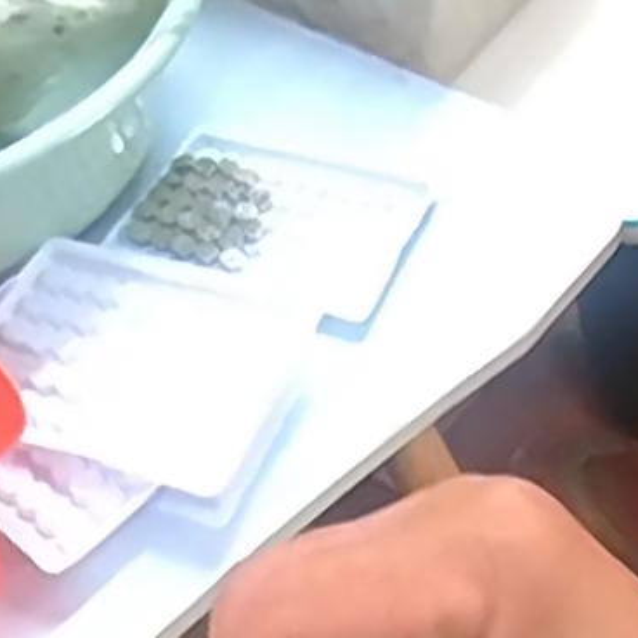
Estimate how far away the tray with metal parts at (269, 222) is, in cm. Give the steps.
Opposite edges: (159, 172), (400, 267)
True size ≈ 11.8 cm
Size in pixels = √((400 − 159)² + (267 − 172)²) = 259 px
Focal length ≈ 1180 px
Depth = focal length × true size ÷ size in pixels = 1180 × 11.8 ÷ 259 = 53.8 cm
